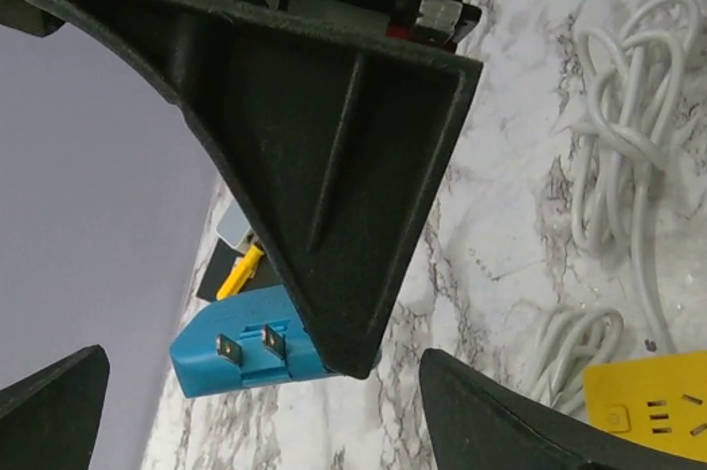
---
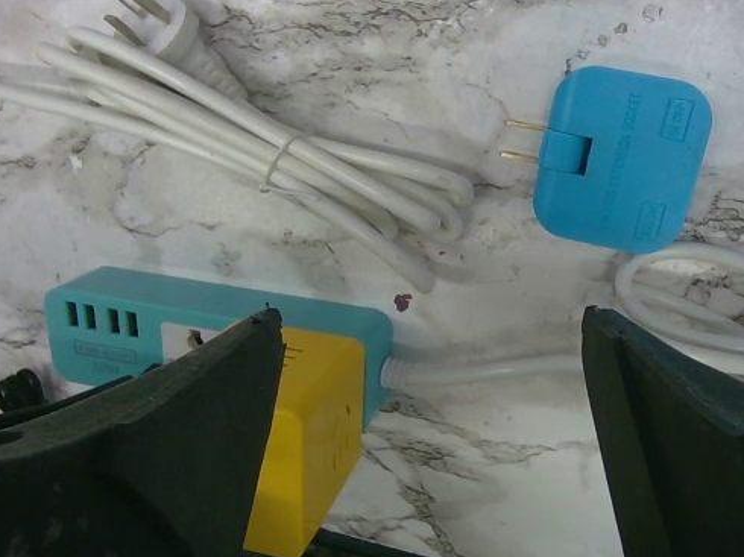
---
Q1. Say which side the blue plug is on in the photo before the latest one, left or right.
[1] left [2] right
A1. 1

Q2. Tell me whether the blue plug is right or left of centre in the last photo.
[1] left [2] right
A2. 2

